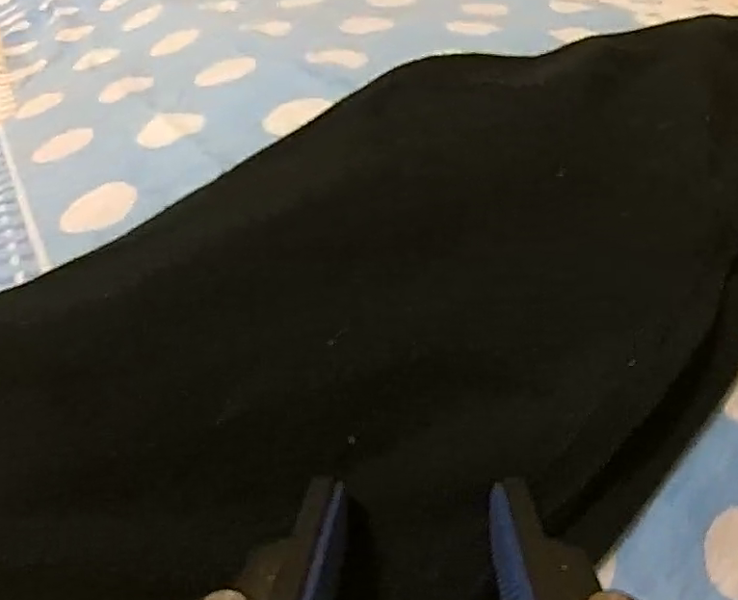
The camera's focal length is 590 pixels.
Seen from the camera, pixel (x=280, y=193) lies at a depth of 17 cm.
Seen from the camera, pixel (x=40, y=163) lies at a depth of 24 cm.
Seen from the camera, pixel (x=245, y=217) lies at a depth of 16 cm.
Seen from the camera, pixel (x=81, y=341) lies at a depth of 13 cm.
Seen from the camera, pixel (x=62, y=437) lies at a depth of 12 cm.
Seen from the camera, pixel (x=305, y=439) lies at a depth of 12 cm.
